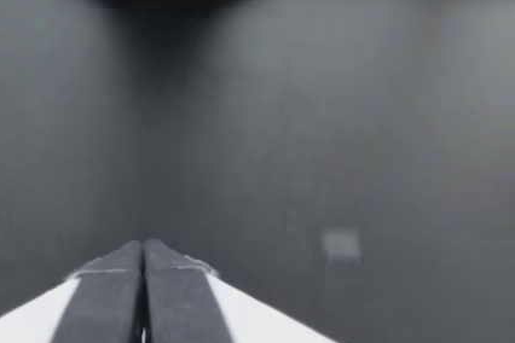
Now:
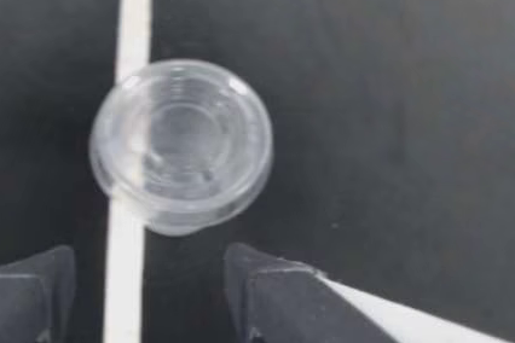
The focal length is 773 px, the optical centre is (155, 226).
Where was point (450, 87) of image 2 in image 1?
[343, 333]
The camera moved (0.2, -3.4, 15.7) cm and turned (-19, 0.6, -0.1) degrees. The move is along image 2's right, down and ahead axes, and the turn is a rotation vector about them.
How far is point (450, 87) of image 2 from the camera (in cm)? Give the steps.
Match in image 1: (343, 333)
Lens distortion: small
Corrected for the turn = (343, 333) rotated by (19, -0.6, 0.1) degrees = (336, 74)
Parallax in x = 336 - 450 = -114 px
Pixels from centre = 336 - 155 = 181 px
Depth = (focal length * move right - pixels from centre * move ahead) / parallax = (773 * 0.2 - 181 * 15.7) / (-114) = (154.6 - 2841.7) / (-114) = -2687.1 / (-114) = 23.6 cm
